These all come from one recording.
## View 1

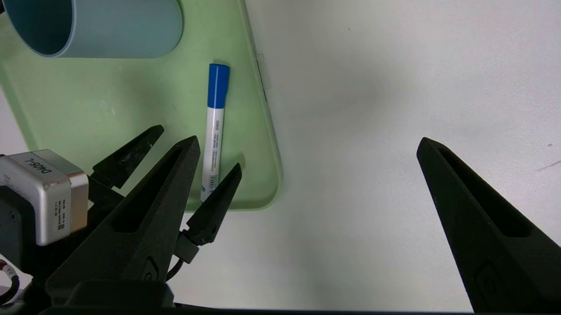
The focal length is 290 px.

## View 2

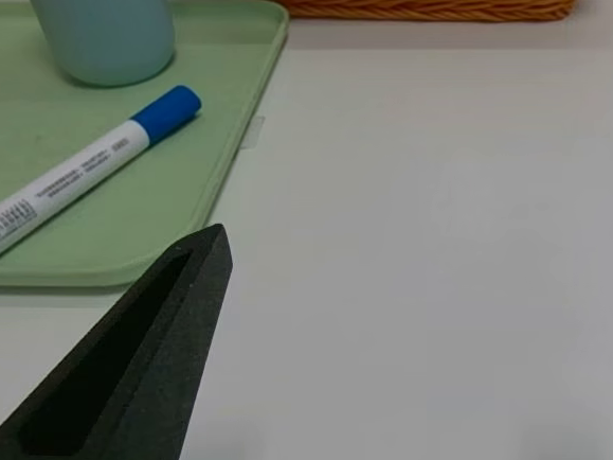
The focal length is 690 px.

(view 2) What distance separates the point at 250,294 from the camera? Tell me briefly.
The point at 250,294 is at a depth of 0.266 meters.
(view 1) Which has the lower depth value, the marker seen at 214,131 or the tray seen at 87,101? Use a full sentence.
Measured from the camera, the closer of the marker seen at 214,131 and the tray seen at 87,101 is the marker.
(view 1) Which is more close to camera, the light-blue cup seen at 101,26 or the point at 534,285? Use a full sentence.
In the depth comparison of the light-blue cup seen at 101,26 and the point at 534,285, the closer one is the point at 534,285.
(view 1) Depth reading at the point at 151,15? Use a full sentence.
Along the camera's viewing axis, the point at 151,15 is 0.221 meters out.
